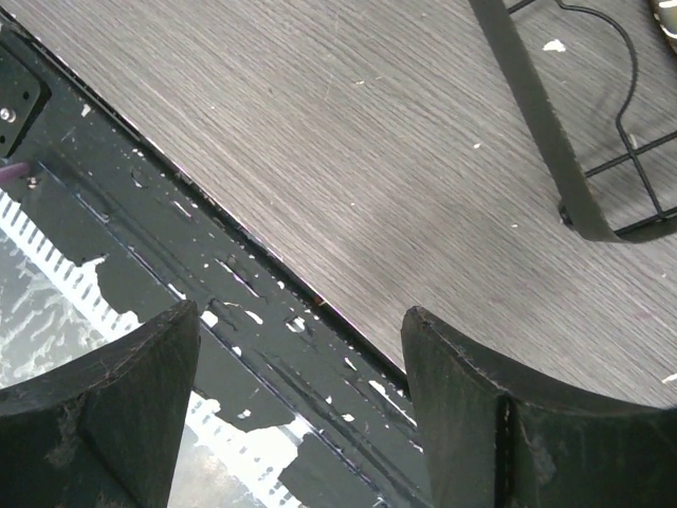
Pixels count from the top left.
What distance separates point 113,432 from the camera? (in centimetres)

8.1 cm

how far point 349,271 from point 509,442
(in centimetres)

21.5 cm

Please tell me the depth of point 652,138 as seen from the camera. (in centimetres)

24.4 cm

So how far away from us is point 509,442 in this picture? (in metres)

0.073 m

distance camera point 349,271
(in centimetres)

28.6 cm

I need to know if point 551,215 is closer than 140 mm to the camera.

no

